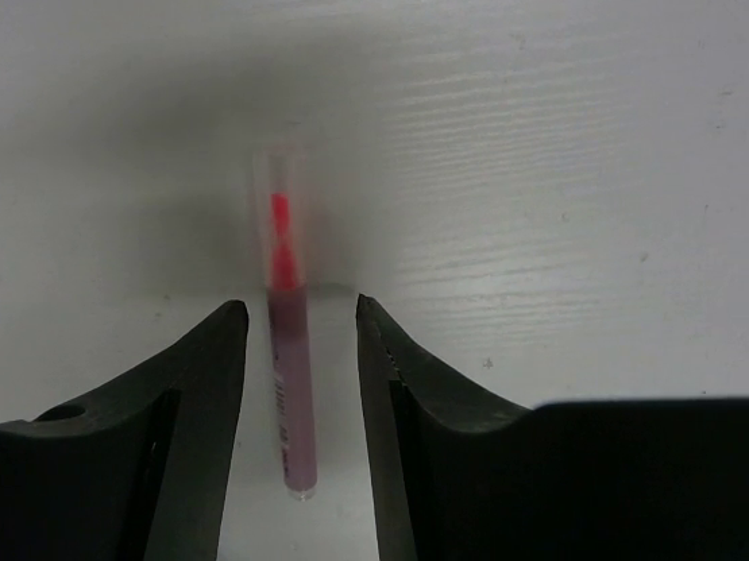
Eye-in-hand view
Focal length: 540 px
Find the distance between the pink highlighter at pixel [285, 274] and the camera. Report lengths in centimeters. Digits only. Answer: 16.1
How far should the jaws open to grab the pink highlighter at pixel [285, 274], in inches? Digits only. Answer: 0.5
